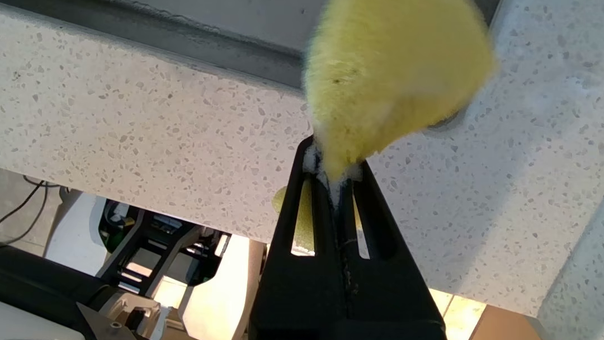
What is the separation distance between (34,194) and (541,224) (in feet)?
5.088

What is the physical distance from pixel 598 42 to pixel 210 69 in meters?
0.220

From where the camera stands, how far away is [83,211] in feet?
3.404

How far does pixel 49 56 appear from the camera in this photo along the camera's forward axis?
213mm

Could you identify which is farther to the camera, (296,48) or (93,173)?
(296,48)

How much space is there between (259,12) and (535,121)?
0.952ft

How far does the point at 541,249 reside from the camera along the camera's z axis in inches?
9.34

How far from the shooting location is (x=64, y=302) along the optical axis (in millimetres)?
342

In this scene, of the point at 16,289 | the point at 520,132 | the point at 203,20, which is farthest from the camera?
the point at 203,20

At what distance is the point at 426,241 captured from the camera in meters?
0.239

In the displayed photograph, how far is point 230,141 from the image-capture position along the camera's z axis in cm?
22.5

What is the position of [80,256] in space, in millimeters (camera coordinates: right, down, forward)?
(-685, 267, 1088)

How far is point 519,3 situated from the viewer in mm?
193

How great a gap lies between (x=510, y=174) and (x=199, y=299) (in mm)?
1092

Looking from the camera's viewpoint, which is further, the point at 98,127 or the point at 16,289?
the point at 16,289

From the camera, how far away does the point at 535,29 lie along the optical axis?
0.197 meters

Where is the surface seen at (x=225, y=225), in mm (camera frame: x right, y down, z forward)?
(-52, 38, 242)

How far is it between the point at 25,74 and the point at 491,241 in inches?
12.48

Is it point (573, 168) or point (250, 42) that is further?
point (250, 42)

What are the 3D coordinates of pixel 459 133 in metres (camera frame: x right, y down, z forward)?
(0.095, -0.022, 0.217)

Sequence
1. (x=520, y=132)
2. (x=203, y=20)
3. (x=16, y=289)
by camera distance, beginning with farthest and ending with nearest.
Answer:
(x=203, y=20)
(x=16, y=289)
(x=520, y=132)

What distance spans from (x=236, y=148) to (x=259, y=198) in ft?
0.118

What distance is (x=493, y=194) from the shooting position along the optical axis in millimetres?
227
